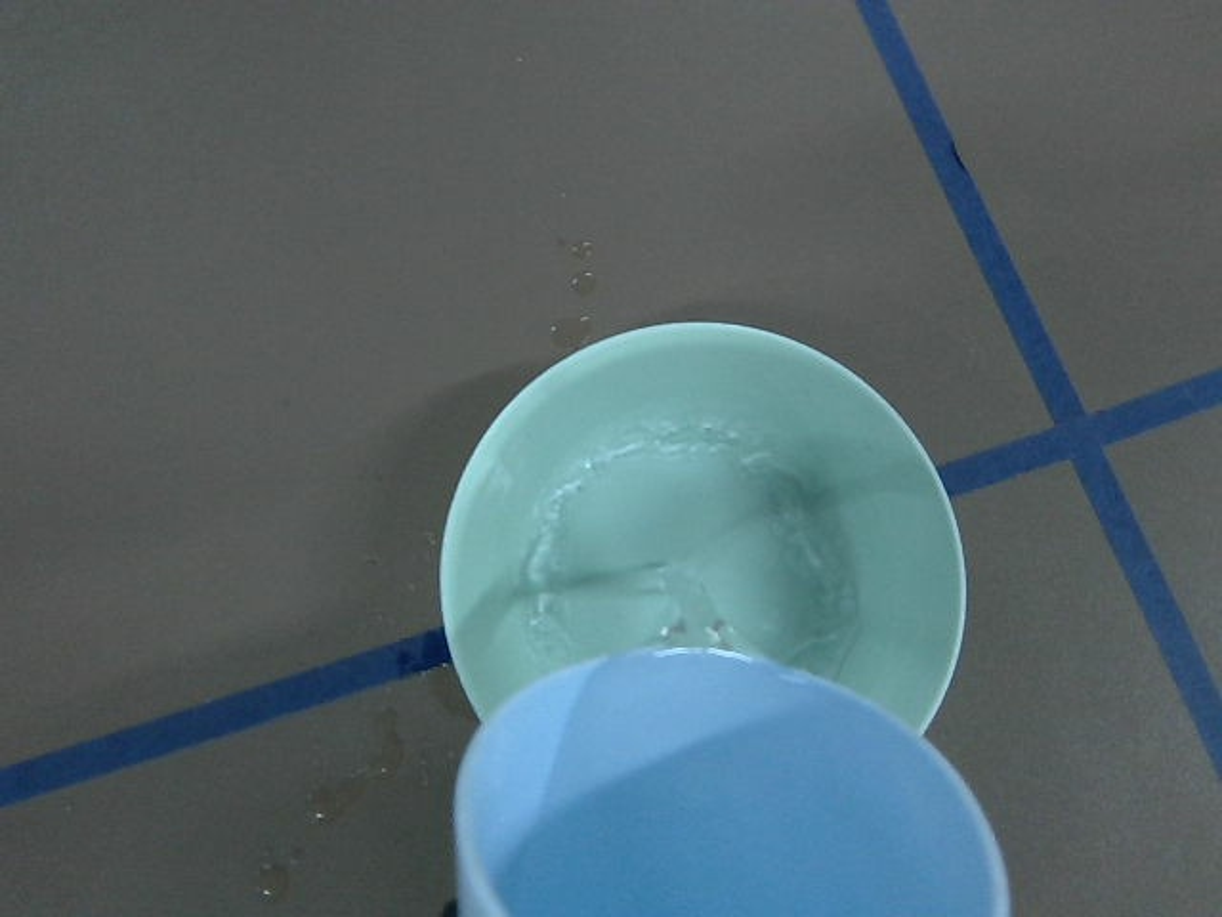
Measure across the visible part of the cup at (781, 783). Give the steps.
True size ≈ 8.9 cm
Edges: (457, 783), (963, 783)
Size in the image = 963 - 457 = 506 px
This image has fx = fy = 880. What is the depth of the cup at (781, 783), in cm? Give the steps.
Distance from the camera = focal length × true size / size in the image = 880 × 8.9 / 506 = 15.5 cm
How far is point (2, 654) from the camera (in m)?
0.242
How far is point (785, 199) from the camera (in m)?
0.275
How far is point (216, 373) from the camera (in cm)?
26.1
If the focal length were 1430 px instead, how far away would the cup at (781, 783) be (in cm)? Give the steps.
Distance from the camera = focal length × true size / size in the image = 1430 × 8.9 / 506 = 25.2 cm
